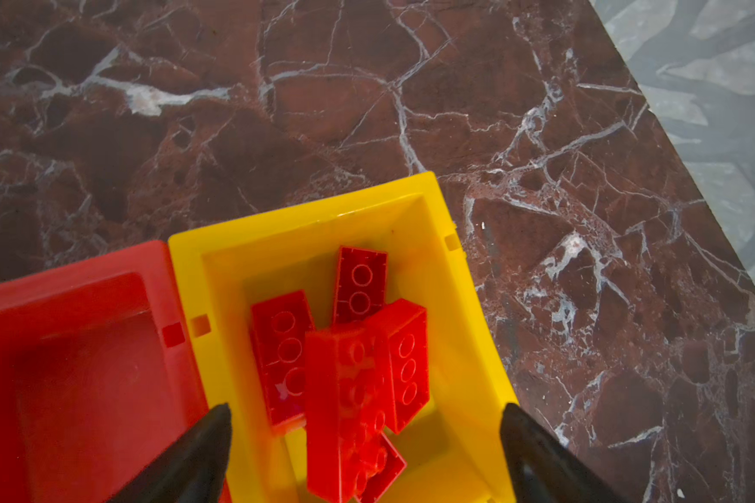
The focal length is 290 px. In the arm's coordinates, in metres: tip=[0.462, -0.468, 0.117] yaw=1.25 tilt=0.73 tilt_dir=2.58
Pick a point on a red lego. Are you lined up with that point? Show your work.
Red lego: at (282, 317)
Where the gripper would land if it went straight down: (347, 402)
Offset right in the image ~ -0.032 m
Offset up in the image ~ 0.035 m
Image right, in the arm's axes = (cos(yaw), sin(yaw)) = (cos(1.25), sin(1.25)) = (0.315, 0.949)
Image up, in the arm's axes = (-sin(yaw), cos(yaw)) = (-0.949, 0.315)
Move = offset right * image right + offset up * image up = -0.032 * (0.315, 0.949) + 0.035 * (-0.949, 0.315) = (-0.043, -0.019) m
Goal = tip + move = (0.462, -0.468) + (-0.043, -0.019) = (0.419, -0.487) m
Length of the move = sqrt((-0.043)**2 + (-0.019)**2) = 0.047 m
Lined up (within 0.02 m)? 0.047 >= 0.02, so no
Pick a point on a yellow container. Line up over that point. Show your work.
Yellow container: at (244, 260)
Where the gripper would land if it went straight down: (347, 402)
Offset right in the image ~ -0.048 m
Offset up in the image ~ 0.058 m
Image right, in the arm's axes = (cos(yaw), sin(yaw)) = (cos(1.25), sin(1.25)) = (0.315, 0.949)
Image up, in the arm's axes = (-sin(yaw), cos(yaw)) = (-0.949, 0.315)
Move = offset right * image right + offset up * image up = -0.048 * (0.315, 0.949) + 0.058 * (-0.949, 0.315) = (-0.070, -0.027) m
Goal = tip + move = (0.462, -0.468) + (-0.070, -0.027) = (0.392, -0.495) m
Length of the move = sqrt((-0.070)**2 + (-0.027)**2) = 0.075 m
Already lined up (within 0.02 m)? 0.075 >= 0.02, so no
